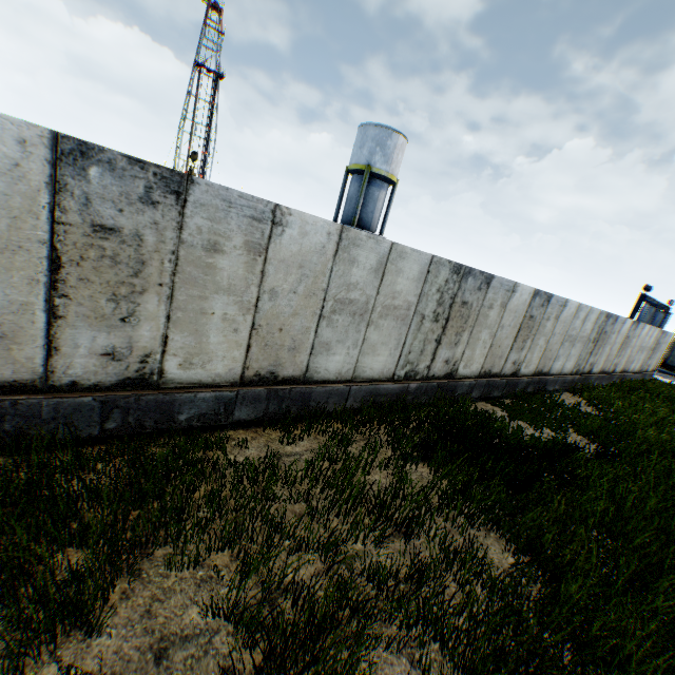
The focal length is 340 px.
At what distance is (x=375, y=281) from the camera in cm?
646

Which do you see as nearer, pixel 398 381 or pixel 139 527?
pixel 139 527

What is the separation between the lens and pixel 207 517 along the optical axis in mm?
3881

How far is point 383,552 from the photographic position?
4270mm

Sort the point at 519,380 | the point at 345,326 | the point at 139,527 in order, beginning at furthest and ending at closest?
the point at 519,380 > the point at 345,326 > the point at 139,527

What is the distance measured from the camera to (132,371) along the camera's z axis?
461 cm

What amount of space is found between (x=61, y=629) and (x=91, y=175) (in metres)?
4.24

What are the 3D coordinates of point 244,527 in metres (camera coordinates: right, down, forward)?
(-1.07, 2.19, 3.89)

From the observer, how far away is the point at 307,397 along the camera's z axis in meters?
6.51

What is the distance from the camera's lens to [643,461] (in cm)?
829

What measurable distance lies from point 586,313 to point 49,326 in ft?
52.2

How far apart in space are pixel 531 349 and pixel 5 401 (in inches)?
505

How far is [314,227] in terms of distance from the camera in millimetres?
5344

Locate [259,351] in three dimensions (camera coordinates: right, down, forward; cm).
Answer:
(-129, 24, 561)

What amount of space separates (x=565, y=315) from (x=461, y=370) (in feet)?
18.5

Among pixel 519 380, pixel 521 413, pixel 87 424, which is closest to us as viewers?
pixel 87 424

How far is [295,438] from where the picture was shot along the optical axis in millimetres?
5812

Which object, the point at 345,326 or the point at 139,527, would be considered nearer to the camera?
the point at 139,527

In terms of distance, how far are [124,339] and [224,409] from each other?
1887 millimetres

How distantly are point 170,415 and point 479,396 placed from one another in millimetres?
8788

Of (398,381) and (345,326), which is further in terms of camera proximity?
(398,381)

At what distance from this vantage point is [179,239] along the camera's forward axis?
435cm

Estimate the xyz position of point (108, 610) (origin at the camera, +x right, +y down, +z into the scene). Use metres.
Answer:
(-1.99, 2.37, 2.93)
